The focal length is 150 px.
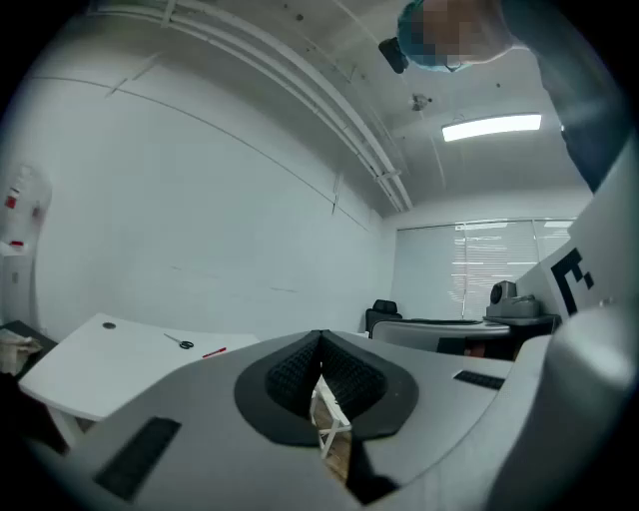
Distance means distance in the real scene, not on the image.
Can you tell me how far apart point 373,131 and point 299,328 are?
9.261 feet

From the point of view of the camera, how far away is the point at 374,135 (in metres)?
1.862

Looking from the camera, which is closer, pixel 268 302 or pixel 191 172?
pixel 191 172

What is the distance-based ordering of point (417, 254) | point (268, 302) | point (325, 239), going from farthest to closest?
point (417, 254)
point (325, 239)
point (268, 302)

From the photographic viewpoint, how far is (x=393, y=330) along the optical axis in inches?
3.80

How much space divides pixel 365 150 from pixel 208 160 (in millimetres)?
1573

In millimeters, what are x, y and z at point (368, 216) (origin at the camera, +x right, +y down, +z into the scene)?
(807, -663, 2333)

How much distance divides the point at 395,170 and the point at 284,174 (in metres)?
1.383

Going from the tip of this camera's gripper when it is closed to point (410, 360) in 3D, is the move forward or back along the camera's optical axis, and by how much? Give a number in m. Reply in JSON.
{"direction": "back", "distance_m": 0.052}

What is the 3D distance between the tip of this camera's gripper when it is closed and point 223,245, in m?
1.082

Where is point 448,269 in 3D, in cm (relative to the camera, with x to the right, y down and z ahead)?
(180.9, 18.3, 172.3)

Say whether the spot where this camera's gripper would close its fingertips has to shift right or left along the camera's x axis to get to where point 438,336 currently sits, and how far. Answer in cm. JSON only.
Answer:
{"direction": "right", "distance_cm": 6.4}

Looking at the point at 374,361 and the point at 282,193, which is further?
the point at 282,193

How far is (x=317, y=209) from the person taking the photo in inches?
61.44

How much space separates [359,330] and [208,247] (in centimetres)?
219.0

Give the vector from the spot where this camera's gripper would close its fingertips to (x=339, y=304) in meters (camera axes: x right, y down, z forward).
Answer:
(0.248, 0.537, 1.680)

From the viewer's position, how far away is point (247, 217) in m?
1.063

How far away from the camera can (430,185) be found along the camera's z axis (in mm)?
2145

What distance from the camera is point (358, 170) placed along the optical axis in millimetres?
2204

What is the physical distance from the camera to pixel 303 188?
4.701 ft

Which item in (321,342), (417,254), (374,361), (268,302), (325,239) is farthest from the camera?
(417,254)

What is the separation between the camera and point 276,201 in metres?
1.232

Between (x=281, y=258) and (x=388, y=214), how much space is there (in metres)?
2.286

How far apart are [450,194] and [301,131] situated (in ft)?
7.891

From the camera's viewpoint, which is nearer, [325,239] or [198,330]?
[198,330]

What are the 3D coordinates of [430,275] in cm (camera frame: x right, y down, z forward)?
(161.6, 27.7, 188.7)

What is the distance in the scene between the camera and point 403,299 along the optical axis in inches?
81.92
